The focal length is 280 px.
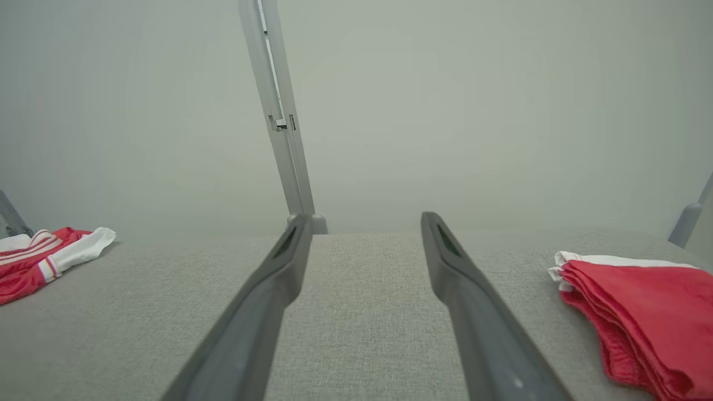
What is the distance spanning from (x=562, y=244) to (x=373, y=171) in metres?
0.406

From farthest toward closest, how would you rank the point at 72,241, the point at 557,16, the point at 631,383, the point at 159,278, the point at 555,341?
the point at 557,16
the point at 72,241
the point at 159,278
the point at 555,341
the point at 631,383

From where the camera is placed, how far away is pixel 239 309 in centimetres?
6.8

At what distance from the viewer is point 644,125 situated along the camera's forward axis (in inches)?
21.48

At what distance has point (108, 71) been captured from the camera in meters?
0.622

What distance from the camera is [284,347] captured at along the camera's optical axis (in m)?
0.247

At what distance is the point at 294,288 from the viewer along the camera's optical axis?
0.283ft

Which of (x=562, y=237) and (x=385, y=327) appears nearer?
(x=385, y=327)

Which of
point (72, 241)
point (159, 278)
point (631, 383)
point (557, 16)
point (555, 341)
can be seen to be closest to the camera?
point (631, 383)

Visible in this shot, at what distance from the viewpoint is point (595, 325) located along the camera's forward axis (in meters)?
0.218

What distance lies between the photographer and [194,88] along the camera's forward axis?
622 mm

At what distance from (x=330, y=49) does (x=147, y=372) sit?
0.573 m

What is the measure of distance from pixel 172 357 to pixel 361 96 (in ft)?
1.747

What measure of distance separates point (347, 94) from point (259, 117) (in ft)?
0.704

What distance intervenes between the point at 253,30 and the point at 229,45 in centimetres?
6.5

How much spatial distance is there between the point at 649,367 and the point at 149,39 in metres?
0.899

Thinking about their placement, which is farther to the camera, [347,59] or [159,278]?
[347,59]

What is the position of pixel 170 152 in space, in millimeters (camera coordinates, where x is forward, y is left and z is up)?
(704, 478, 121)

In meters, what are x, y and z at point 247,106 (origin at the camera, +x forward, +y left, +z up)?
(0.626, 0.247, 0.214)

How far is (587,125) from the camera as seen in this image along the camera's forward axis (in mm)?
560

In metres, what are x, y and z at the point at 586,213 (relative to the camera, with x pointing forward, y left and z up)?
(0.648, -0.556, -0.032)

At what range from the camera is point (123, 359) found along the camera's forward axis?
0.816 ft

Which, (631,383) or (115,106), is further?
(115,106)
